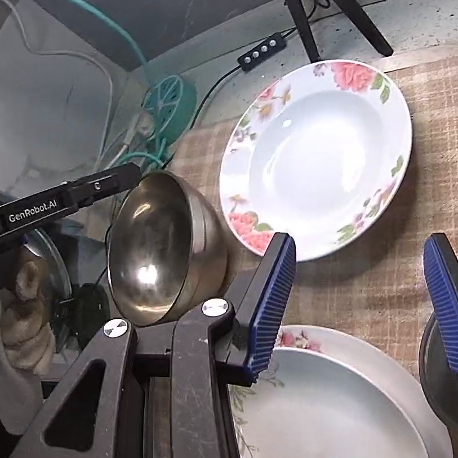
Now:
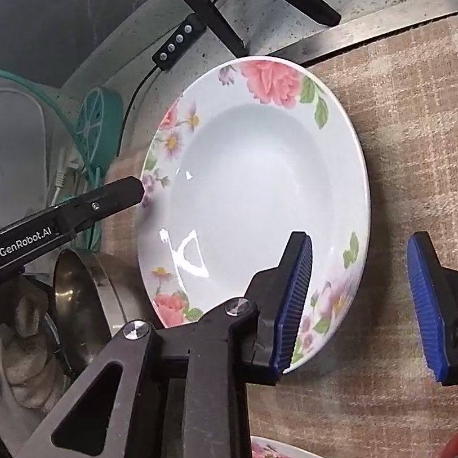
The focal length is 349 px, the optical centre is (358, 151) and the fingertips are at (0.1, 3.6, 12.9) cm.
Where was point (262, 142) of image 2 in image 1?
[336, 114]
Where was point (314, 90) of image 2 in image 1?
[382, 82]
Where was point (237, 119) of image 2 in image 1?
[320, 99]
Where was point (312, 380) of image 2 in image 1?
[347, 279]
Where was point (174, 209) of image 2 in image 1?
[257, 155]
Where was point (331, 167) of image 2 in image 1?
[386, 126]
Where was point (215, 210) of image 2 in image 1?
[290, 158]
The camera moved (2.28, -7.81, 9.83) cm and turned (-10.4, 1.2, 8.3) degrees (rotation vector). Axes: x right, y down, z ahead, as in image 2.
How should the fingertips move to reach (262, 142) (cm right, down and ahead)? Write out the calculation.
Match in image 1: (336, 114)
Lens distortion: small
Without the rotation = (336, 114) rotated by (10.4, -1.2, -8.3) degrees = (318, 52)
Shift in y = 52 - 142 = -90 px
Pixels from centre = 52 - 151 = -99 px
Depth = (focal length * move down - pixels from centre * move ahead) / shift = (349 * (-7.81) - (-99) * 9.83) / (-90) = (-2725.69 - (-973.17)) / (-90) = -1752.52 / (-90) = 19.5 cm
Right of the camera = (x - centre x) * depth / focal length = (262 - 358) * 19.5 / 349 = -5.4 cm
Down from the camera = (y - centre y) * depth / focal length = (142 - 151) * 19.5 / 349 = -0.5 cm
Offset = (right, down, depth) - fingertips = (-5.4, -0.5, 19.5) - (0.1, 3.6, 12.9) = (-5.5, -4.1, 6.6) cm
Between the fingers? no
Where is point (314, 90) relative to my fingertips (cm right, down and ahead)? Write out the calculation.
Match in image 1: (382, 82)
Lens distortion: small
Without the rotation = (382, 82) rotated by (10.4, -1.2, -8.3) degrees = (360, 11)
Shift in y = 11 - 90 = -79 px
Pixels from centre = 11 - 151 = -140 px
Depth = (focal length * move down - pixels from centre * move ahead) / shift = (349 * (-7.81) - (-140) * 9.83) / (-79) = (-2725.69 - (-1376.2)) / (-79) = -1349.49 / (-79) = 17.1 cm
Right of the camera = (x - centre x) * depth / focal length = (314 - 358) * 17.1 / 349 = -2.2 cm
Down from the camera = (y - centre y) * depth / focal length = (90 - 151) * 17.1 / 349 = -3.0 cm
Offset = (right, down, depth) - fingertips = (-2.2, -3.0, 17.1) - (0.1, 3.6, 12.9) = (-2.3, -6.6, 4.2) cm
Between the fingers? no
